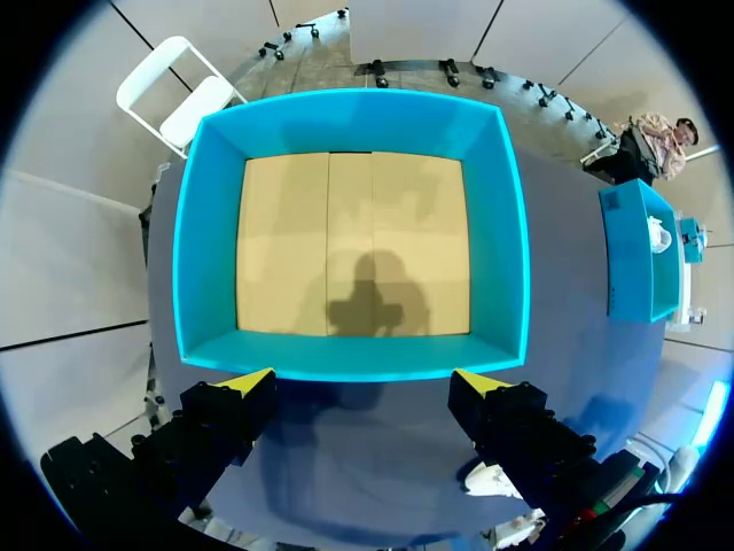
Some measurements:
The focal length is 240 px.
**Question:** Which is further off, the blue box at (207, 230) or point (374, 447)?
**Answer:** Point (374, 447) is further away.

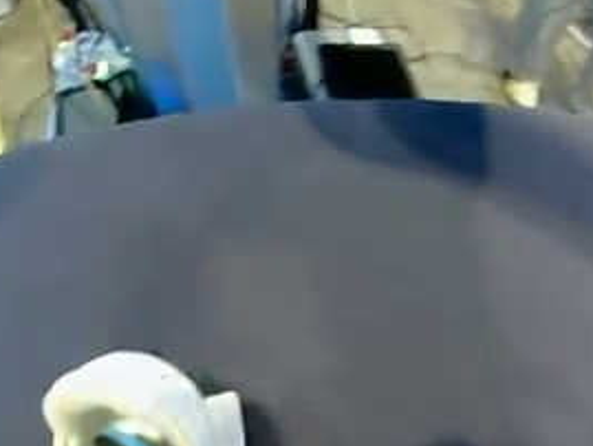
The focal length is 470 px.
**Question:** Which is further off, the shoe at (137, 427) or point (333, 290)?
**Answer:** Point (333, 290) is further away.

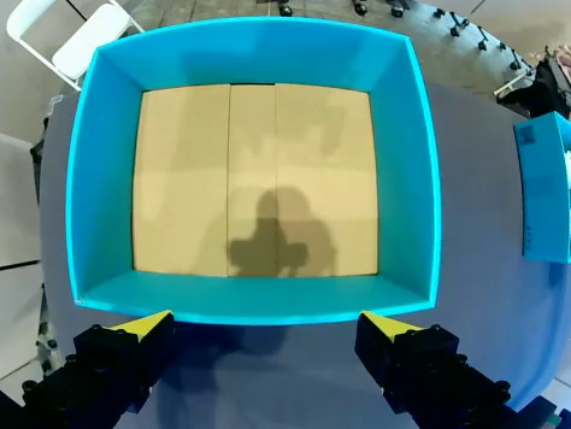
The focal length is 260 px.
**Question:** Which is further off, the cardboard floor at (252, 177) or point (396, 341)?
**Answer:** The cardboard floor at (252, 177) is further away.

